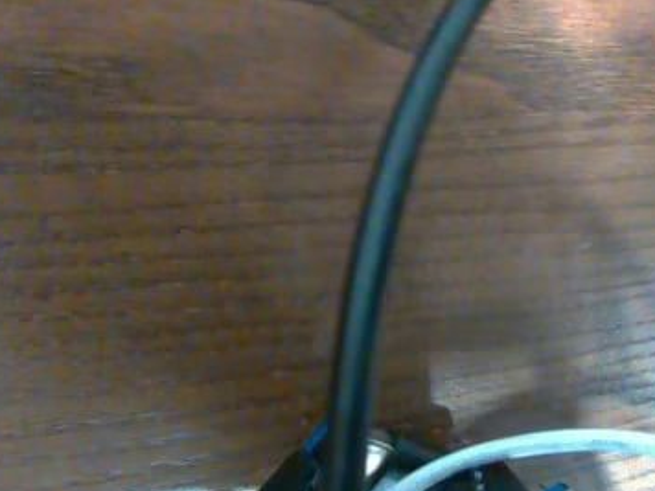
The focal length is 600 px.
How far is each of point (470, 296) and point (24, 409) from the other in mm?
69

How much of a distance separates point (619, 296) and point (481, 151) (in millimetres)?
45

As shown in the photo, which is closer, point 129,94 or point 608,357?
point 129,94

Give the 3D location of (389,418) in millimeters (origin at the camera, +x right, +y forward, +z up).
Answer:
(11, 102, -30)

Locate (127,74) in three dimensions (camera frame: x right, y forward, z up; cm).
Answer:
(-2.5, 7.8, 2.1)

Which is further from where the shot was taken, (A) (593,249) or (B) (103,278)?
(A) (593,249)

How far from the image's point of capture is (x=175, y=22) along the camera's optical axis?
7.8 centimetres

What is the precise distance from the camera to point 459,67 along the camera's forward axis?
91 mm

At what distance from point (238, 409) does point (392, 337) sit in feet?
0.089

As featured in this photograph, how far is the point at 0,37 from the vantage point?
0.074m

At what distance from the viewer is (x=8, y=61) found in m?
0.074

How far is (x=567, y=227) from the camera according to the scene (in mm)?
105

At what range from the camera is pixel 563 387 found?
11.4 centimetres

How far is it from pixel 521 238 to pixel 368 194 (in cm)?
3.0

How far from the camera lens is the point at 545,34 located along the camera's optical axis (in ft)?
0.309

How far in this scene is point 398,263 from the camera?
0.096 metres

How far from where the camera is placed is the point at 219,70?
81 millimetres

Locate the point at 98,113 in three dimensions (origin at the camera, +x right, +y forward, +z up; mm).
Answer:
(-28, 78, 16)

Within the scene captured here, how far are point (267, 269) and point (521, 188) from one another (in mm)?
45

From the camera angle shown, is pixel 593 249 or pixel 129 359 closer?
pixel 129 359

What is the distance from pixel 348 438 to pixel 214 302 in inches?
1.22
